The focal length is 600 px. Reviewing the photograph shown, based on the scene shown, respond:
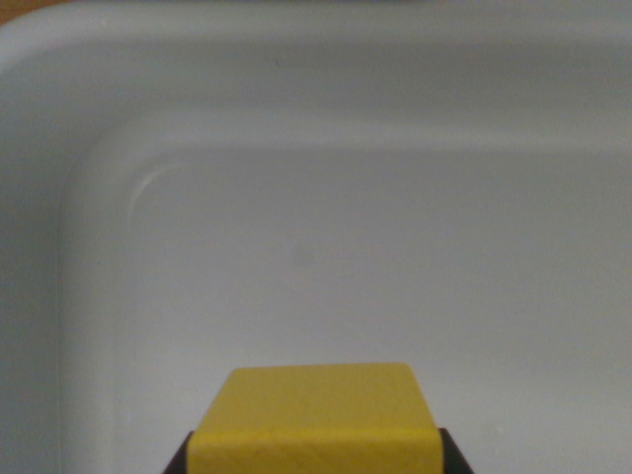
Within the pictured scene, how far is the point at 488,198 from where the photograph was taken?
1.205 feet

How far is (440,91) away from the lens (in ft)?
1.163

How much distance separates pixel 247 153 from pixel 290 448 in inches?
11.20

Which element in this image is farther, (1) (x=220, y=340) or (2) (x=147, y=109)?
(1) (x=220, y=340)

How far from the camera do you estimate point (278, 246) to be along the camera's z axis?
0.376m

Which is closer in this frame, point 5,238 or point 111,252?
point 5,238

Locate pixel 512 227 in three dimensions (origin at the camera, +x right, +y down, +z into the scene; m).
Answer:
(0.117, -0.010, 0.369)

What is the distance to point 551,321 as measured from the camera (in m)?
0.374

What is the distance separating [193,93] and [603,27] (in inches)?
8.28

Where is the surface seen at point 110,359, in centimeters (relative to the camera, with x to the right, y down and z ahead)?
(-13.3, 7.4, 38.5)

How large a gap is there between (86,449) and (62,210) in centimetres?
15.3

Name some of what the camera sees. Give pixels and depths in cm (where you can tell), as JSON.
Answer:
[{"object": "white bin", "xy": [326, 247], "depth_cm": 37.4}, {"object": "yellow cube", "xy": [316, 410]}]

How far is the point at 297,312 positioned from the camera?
380 mm

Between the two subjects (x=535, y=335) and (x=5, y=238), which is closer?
(x=5, y=238)

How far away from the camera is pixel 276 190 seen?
1.219 feet

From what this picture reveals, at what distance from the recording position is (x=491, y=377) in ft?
1.244

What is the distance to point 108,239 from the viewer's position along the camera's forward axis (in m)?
0.377

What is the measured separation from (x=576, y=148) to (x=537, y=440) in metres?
0.182
